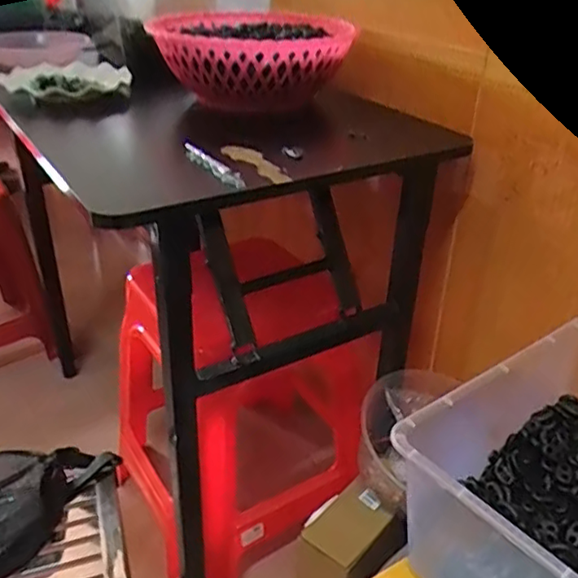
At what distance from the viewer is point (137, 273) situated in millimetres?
1155

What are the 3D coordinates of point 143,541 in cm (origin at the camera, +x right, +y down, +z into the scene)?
(-25.8, 44.9, 110.1)

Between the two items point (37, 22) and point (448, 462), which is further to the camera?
point (37, 22)

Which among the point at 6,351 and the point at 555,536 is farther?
the point at 6,351

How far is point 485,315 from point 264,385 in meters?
0.657

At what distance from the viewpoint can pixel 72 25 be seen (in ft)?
5.265

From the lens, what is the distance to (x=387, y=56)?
0.913m

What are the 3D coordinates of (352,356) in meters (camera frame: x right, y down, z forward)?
(0.103, 0.110, 1.011)

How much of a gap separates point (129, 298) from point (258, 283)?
435mm

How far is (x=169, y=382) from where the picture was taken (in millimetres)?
737

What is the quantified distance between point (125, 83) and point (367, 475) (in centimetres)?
72.9

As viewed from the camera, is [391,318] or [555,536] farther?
[391,318]

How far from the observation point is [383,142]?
83.7 cm

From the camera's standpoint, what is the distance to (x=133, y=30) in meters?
1.059

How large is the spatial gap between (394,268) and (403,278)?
0.068 ft

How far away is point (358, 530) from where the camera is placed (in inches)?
34.19

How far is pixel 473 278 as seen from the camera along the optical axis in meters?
0.916

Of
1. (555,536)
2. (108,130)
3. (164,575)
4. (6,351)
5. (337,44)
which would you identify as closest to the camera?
(555,536)

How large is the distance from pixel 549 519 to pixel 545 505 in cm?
1.5

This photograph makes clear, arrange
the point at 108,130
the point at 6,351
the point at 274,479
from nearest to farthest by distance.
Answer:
1. the point at 108,130
2. the point at 274,479
3. the point at 6,351

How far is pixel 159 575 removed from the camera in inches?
43.11

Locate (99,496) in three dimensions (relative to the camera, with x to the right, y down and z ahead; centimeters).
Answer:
(-25.4, 27.9, 83.3)

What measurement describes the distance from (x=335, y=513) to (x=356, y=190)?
51.1cm
